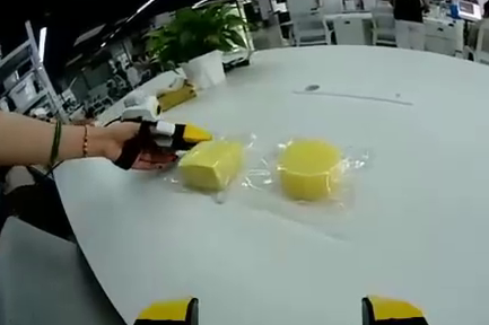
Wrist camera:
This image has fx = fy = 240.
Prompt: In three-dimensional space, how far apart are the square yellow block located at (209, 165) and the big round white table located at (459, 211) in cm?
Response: 33.2 cm

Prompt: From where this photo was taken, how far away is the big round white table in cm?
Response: 22.1 cm

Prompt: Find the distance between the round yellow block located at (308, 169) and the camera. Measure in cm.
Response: 27.5 cm

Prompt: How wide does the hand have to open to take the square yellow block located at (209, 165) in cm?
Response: 10.0 cm

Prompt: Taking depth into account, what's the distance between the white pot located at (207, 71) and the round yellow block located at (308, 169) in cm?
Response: 68.2 cm

